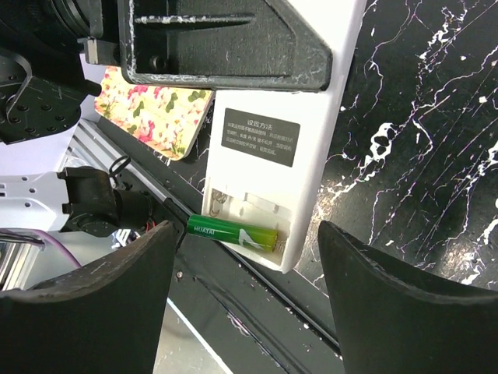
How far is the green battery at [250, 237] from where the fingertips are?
1.2 centimeters
